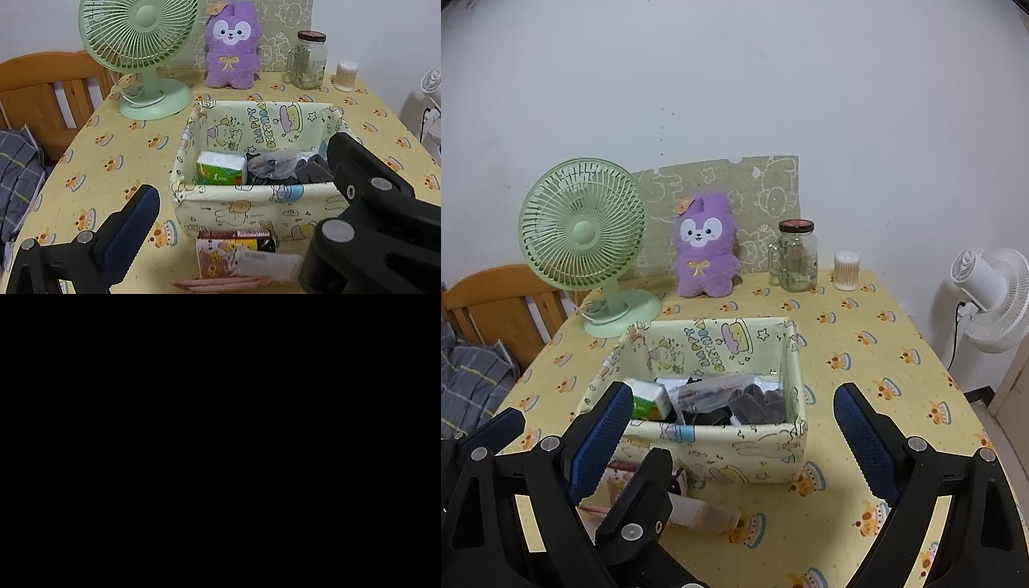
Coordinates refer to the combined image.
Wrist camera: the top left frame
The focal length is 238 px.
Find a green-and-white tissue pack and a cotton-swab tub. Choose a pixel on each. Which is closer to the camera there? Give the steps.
Green-and-white tissue pack: pixel (221, 168), depth: about 24.1 cm
Cotton-swab tub: pixel (346, 76), depth: about 58.0 cm
Compare the depths: 24.1 < 58.0
Closer to the camera: green-and-white tissue pack
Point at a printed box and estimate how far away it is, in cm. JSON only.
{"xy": [235, 247], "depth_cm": 19.7}
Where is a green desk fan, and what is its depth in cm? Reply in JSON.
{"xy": [142, 35], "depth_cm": 32.8}
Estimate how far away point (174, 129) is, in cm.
42.7
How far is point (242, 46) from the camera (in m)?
0.542
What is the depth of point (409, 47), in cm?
68.3
